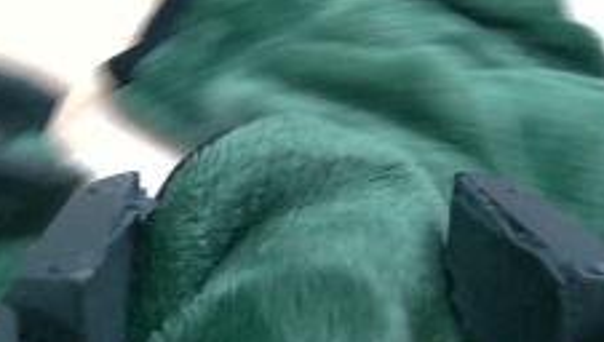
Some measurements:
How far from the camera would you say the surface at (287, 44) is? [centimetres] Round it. Roughly 19 centimetres.
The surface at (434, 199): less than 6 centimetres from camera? No.
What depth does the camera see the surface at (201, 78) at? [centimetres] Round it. Roughly 19 centimetres.
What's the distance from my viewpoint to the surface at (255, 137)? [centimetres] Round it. Roughly 11 centimetres.
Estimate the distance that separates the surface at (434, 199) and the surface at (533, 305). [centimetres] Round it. Roughly 4 centimetres.
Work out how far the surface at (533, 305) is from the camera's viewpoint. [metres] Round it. Roughly 0.08 metres.
